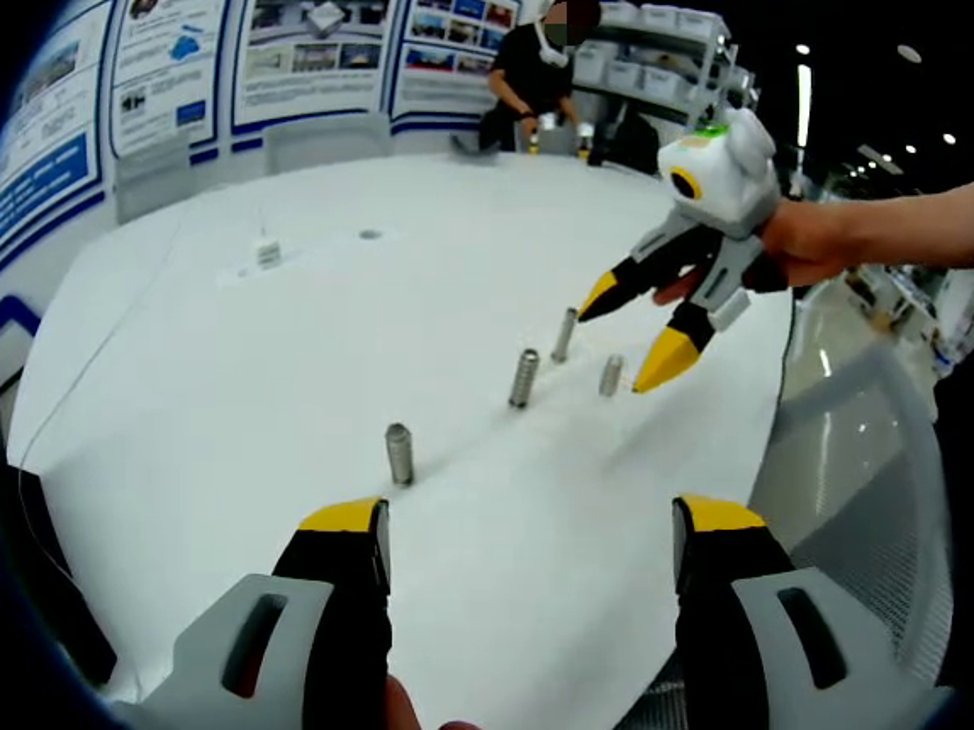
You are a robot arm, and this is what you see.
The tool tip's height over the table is 11.6 cm.
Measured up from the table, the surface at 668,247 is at 14.8 cm.
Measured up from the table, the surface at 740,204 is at 20.7 cm.
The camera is 22.9 cm above the table.
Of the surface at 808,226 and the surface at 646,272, the surface at 808,226 is higher.
